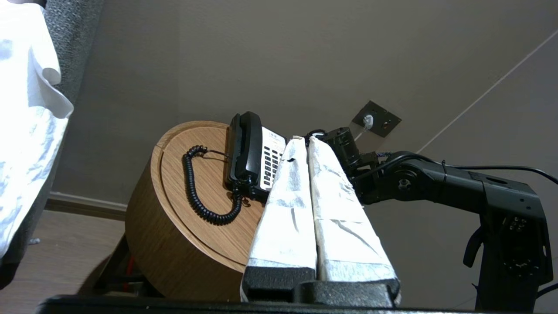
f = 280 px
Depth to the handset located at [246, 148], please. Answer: In camera coordinates, the handset located at [246, 148] has a depth of 58.5 centimetres.
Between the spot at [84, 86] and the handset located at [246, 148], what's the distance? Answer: distance from the spot at [84, 86] to the handset located at [246, 148] is roughly 44.1 centimetres
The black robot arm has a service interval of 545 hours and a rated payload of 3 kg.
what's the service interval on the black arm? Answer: The black arm's service interval is 545 hours.
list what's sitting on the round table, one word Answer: Telephone
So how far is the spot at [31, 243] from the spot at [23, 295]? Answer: Between the spot at [31, 243] and the spot at [23, 295], the distance is 15.1 centimetres.
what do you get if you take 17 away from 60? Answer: 43
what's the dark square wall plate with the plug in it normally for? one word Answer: Power
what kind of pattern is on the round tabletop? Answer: Wood grain
